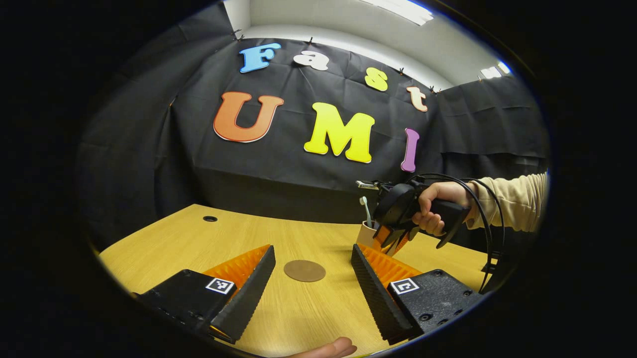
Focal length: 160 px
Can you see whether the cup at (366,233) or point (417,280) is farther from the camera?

the cup at (366,233)

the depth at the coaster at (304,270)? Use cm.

~27.9 cm

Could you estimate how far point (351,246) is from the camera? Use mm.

~449 mm

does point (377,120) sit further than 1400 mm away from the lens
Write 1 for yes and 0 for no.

0

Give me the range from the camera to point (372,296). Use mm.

~74 mm

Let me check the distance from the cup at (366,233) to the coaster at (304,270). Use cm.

~17.3 cm

